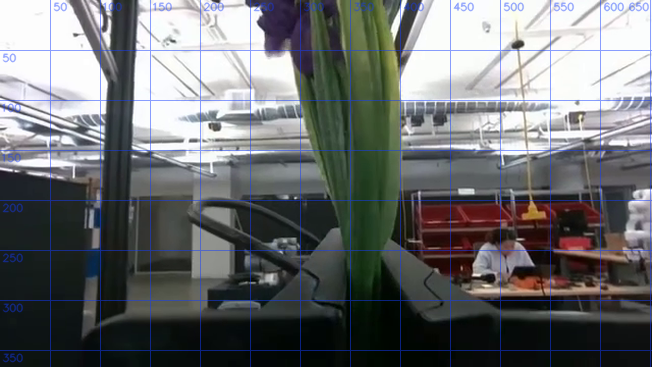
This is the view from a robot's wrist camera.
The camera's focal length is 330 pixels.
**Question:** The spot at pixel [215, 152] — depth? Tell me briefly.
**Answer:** I'd estimate 5.07 m.

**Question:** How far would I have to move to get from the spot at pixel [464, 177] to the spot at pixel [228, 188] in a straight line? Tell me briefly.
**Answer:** Estimated: 3.61 m.

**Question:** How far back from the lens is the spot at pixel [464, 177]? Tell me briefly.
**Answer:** Roughly 4.82 m from the viewpoint.

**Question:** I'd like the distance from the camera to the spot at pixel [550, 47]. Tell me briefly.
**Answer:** The camera is 3.45 m from the spot at pixel [550, 47].

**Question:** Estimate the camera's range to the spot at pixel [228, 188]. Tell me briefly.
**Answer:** Approximately 5.20 m.

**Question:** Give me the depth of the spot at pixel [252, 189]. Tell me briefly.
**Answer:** Estimated at 5.04 m.

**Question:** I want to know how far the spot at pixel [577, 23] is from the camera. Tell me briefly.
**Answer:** It's about 3.14 m away.

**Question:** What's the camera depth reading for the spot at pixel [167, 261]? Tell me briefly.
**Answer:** Estimated at 5.12 m.

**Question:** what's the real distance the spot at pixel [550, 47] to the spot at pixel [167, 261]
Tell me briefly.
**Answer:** roughly 5.79 m

